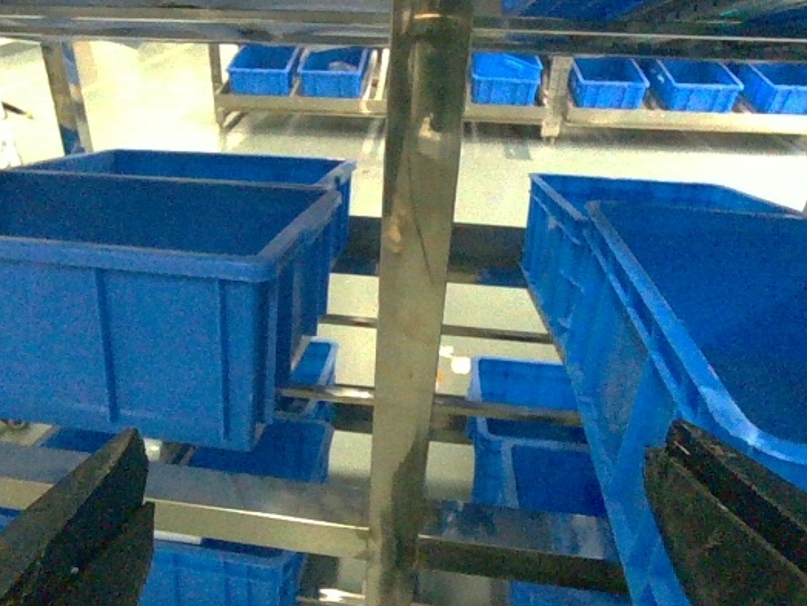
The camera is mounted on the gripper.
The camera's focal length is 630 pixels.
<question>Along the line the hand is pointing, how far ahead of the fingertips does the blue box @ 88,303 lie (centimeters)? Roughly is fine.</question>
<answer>35 centimeters</answer>
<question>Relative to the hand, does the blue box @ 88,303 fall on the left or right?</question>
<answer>Left</answer>
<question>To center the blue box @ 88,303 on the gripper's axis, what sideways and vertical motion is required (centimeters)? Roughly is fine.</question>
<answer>Left: 21 centimeters, down: 18 centimeters</answer>
